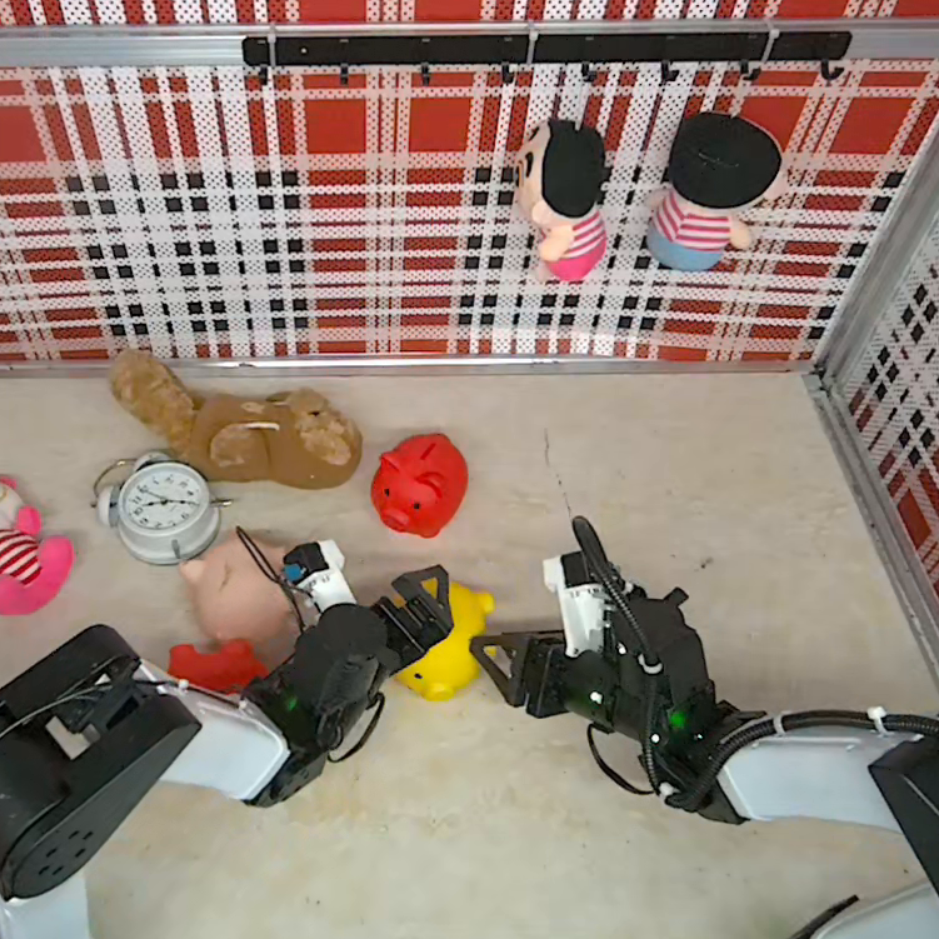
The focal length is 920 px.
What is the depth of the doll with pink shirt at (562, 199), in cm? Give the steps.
Physical size ≈ 17.0 cm
Opposite edges: (558, 119), (565, 279)
Size in the image = sqrt((565 - 558)^2 + (279 - 119)^2) = 160 px
Depth = focal length * physical size / size in the image = 920 * 17.0 / 160 = 97.8 cm
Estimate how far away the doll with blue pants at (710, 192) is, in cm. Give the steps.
Physical size ≈ 16.7 cm
Opposite edges: (682, 268), (738, 115)
Size in the image = sqrt((738 - 682)^2 + (268 - 115)^2) = 163 px
Depth = focal length * physical size / size in the image = 920 * 16.7 / 163 = 94.3 cm
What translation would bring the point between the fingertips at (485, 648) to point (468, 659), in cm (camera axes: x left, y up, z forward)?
1.9, -0.7, -1.7
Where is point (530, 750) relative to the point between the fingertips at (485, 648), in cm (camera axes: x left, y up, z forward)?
-4.6, -10.3, 1.0
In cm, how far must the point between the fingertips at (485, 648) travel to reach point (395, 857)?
20.8
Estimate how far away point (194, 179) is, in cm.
106.8
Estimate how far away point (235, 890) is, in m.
0.824
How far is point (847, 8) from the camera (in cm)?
90.5
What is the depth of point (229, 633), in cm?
92.5
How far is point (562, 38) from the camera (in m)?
0.897
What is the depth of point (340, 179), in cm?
107.4
